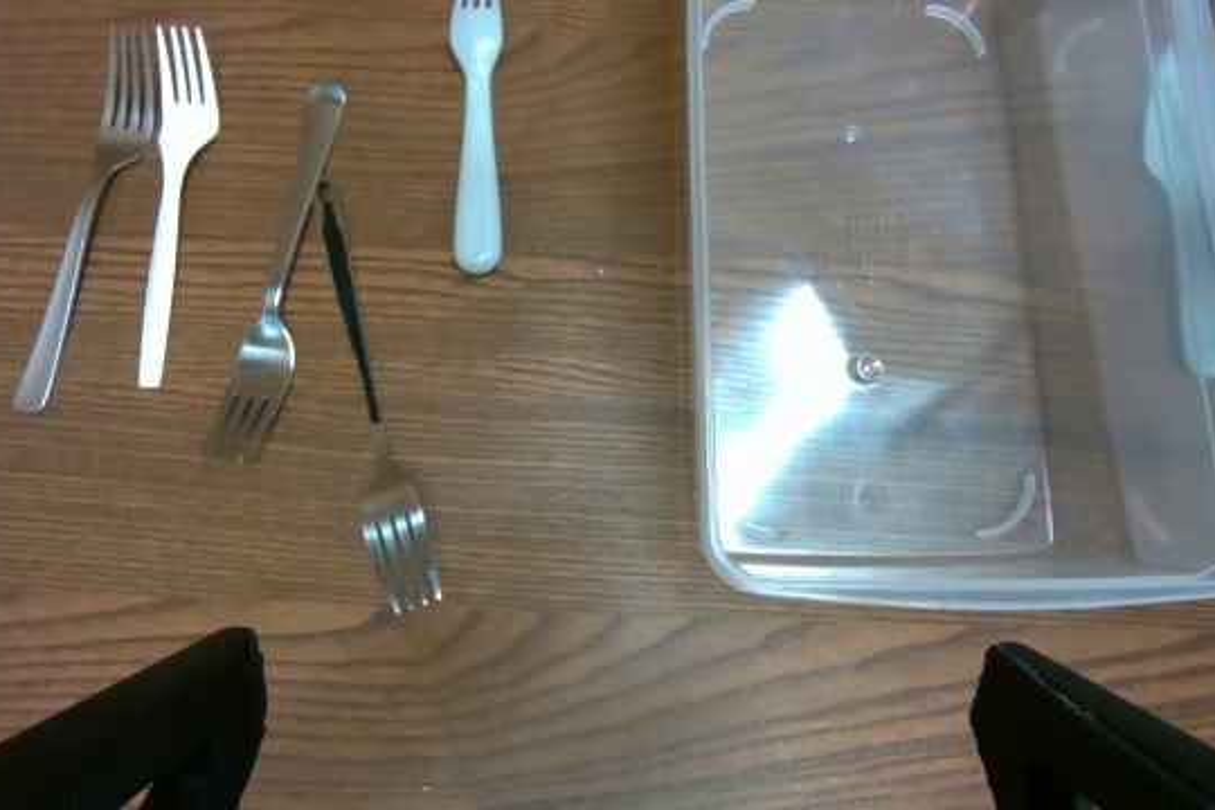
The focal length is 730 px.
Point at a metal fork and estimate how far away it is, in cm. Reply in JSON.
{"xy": [264, 370], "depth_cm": 32.2}
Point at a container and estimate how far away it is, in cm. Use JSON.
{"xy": [1004, 430], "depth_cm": 33.3}
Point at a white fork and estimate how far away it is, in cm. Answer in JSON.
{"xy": [187, 82], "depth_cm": 35.0}
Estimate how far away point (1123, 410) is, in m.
0.337
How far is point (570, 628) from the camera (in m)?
0.307
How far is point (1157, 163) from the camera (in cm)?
36.5
